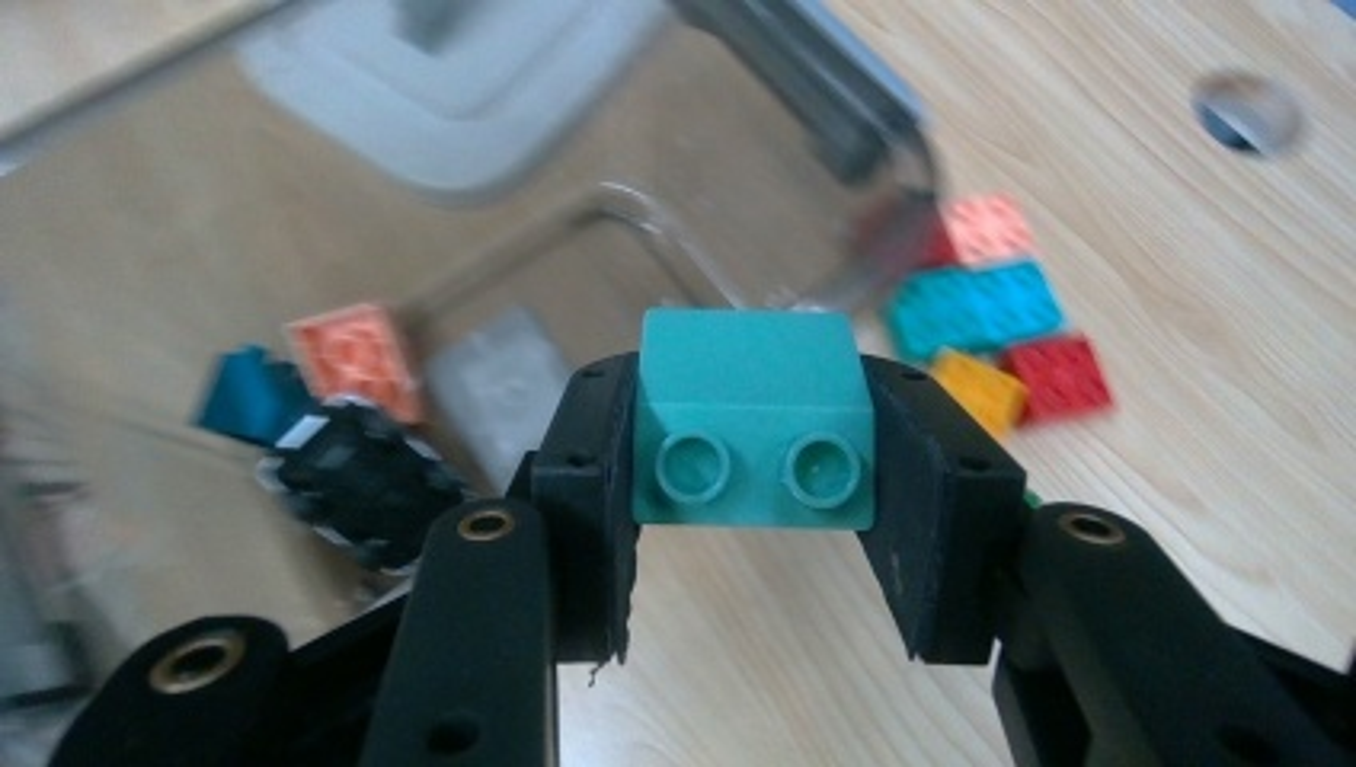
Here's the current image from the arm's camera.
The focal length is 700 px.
What is the distance between the camera and the teal block near column 756, row 413? Roughly is fine.
approx. 10 cm

Work out how long the blue block near column 964, row 311 is. Roughly is fine.
approx. 7 cm

gripper aperture needed for the blue block near column 964, row 311? Roughly is fine.
approx. 3 cm

At what distance from the camera does the blue block near column 964, row 311 appear? Roughly is fine.
approx. 27 cm

